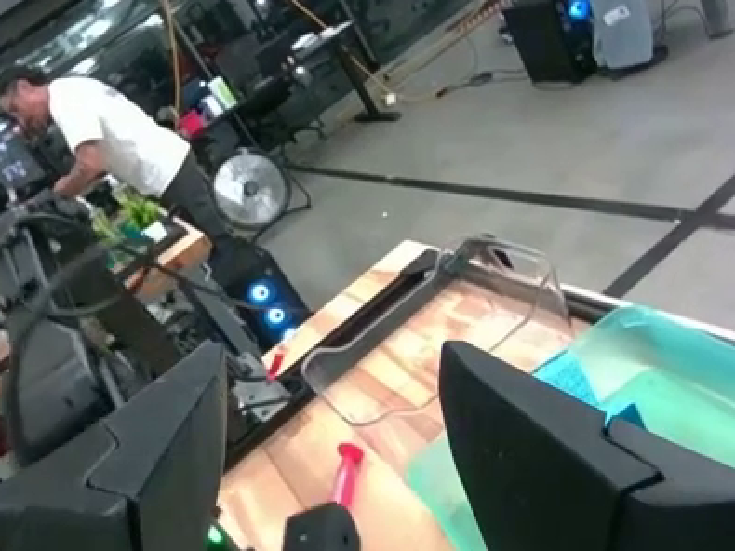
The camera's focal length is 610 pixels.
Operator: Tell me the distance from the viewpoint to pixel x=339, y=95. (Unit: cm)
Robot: 514.3
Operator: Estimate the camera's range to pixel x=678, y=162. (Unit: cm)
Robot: 242.1
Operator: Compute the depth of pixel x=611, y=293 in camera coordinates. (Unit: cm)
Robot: 202.0
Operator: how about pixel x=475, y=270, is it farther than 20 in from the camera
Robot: yep
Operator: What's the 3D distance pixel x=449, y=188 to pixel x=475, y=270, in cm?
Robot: 246.4
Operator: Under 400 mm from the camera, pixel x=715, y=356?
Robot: nope
